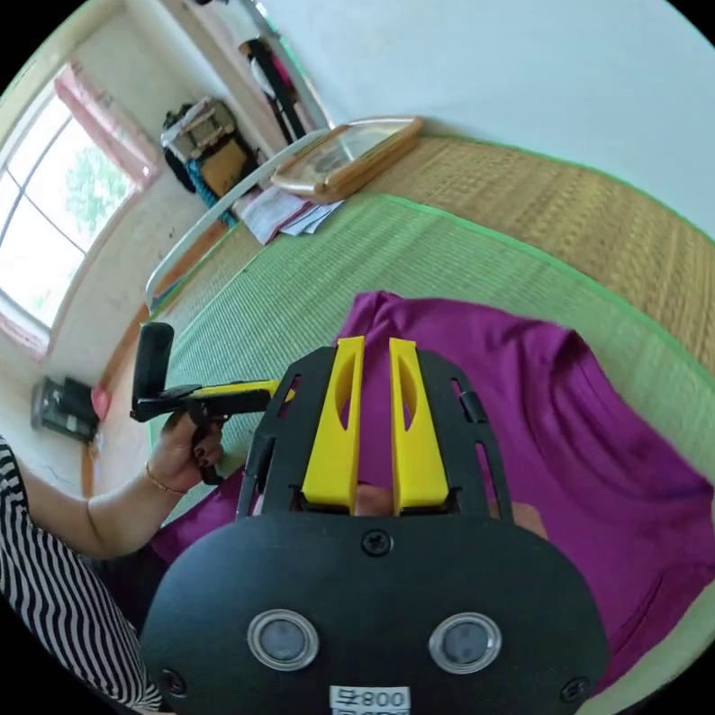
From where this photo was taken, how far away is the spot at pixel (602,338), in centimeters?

About 25.3 cm

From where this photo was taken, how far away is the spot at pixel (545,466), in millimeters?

About 235 mm

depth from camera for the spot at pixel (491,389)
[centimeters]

About 30.0 cm

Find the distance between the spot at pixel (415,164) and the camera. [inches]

About 23.8 in

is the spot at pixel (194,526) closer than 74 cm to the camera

Yes

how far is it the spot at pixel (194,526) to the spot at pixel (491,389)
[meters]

About 0.599 m

